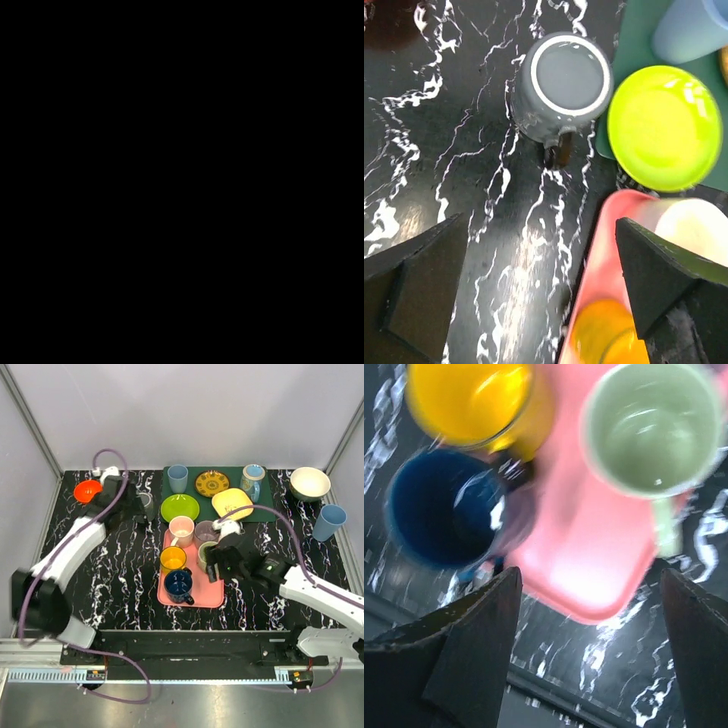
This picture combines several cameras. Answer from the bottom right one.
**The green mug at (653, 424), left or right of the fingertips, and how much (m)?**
right: 0.054 m

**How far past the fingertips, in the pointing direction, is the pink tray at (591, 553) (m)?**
0.095 m

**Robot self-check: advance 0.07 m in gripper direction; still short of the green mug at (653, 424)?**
yes

